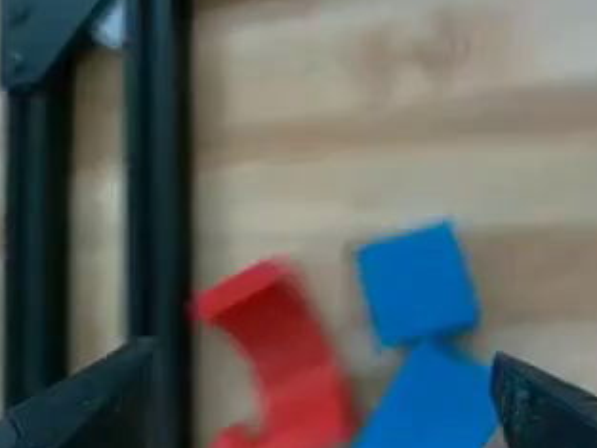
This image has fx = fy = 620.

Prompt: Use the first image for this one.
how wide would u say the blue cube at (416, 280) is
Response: About 32 mm across.

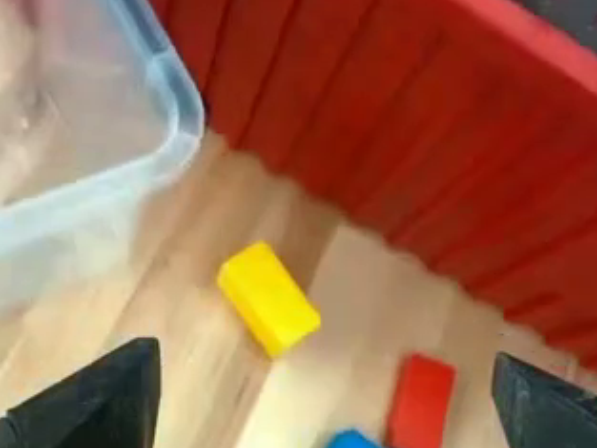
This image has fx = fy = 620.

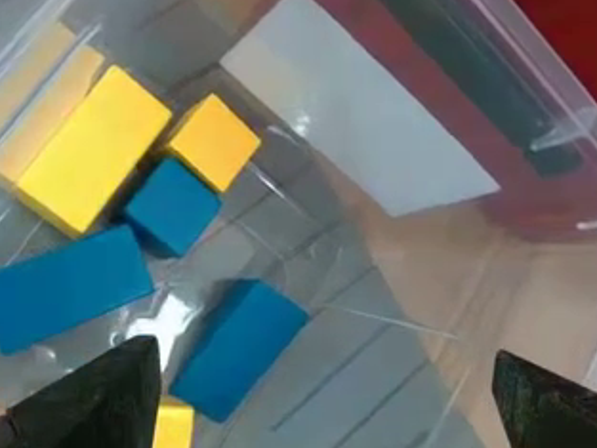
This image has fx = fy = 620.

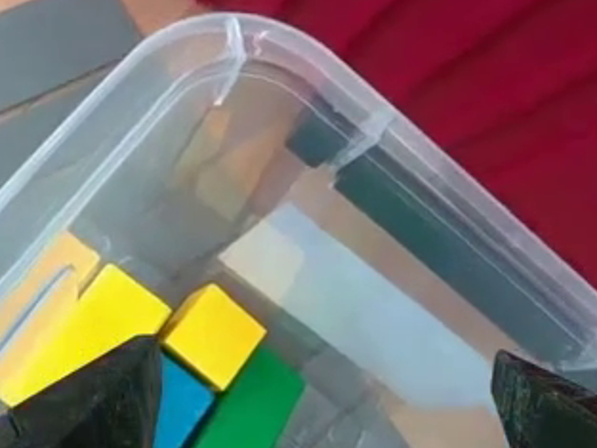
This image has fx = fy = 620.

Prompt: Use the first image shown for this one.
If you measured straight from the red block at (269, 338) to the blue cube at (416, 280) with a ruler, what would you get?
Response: Straight line: 53 mm.

